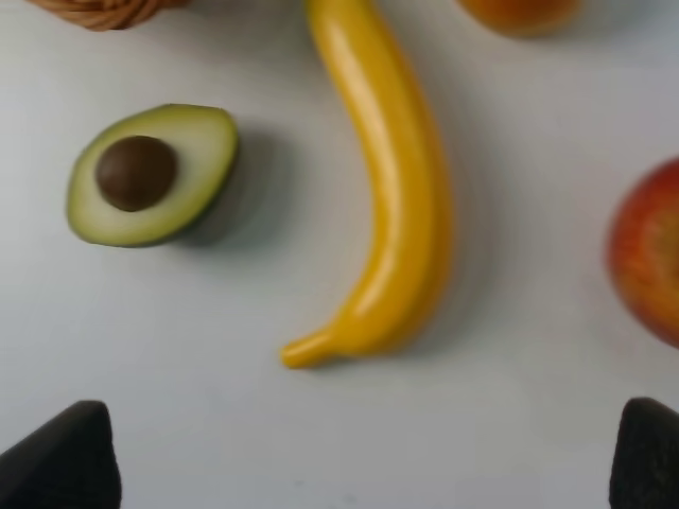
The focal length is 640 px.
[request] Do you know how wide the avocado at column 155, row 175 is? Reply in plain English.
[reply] To fit around the avocado at column 155, row 175, the fingers should spread 3.0 inches.
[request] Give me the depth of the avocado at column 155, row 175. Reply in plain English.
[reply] Measured from the camera, the avocado at column 155, row 175 is 11.7 inches away.
